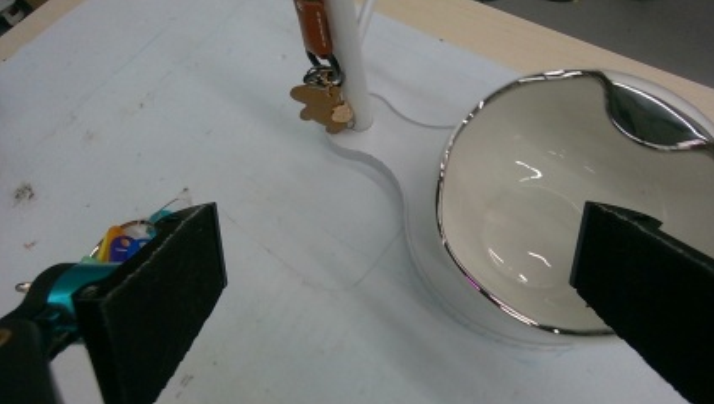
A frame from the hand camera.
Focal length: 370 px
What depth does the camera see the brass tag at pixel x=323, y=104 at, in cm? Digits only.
25.8
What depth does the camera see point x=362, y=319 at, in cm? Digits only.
24.7
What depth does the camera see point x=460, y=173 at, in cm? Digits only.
20.4
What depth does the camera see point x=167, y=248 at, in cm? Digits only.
6.8
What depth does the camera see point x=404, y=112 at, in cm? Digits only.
30.7
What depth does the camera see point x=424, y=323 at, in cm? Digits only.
24.1
